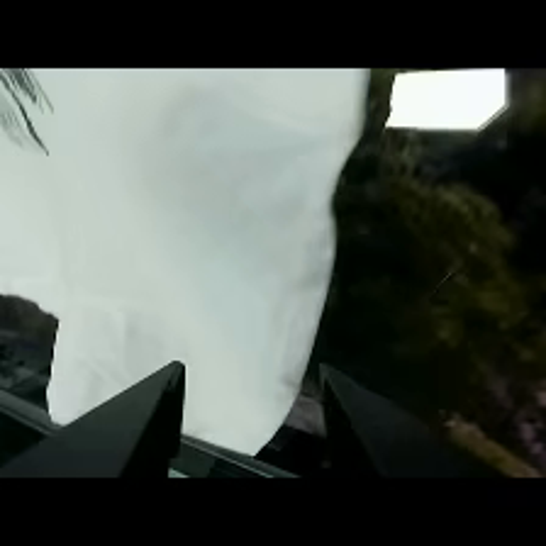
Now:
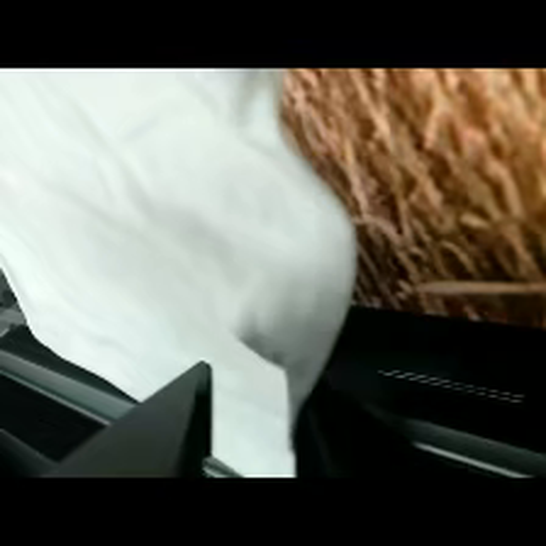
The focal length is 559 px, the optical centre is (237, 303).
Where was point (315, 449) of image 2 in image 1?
on the gripper
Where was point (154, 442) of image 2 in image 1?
on the gripper
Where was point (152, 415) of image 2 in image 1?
on the gripper
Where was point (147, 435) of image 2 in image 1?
on the gripper
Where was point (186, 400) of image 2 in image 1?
on the gripper
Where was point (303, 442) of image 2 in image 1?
on the gripper
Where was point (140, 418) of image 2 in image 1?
on the gripper
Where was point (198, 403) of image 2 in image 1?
on the gripper
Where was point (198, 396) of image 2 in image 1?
on the gripper
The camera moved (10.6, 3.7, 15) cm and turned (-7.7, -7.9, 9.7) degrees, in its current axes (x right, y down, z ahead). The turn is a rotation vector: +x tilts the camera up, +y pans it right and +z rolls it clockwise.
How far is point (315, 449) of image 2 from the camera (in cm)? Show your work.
Same point in image 1: it moves with the camera, so can't triangulate
Depth by eye: about 12.8 cm
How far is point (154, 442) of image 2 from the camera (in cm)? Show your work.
Same point in image 1: it moves with the camera, so can't triangulate
Depth by eye: about 10.7 cm
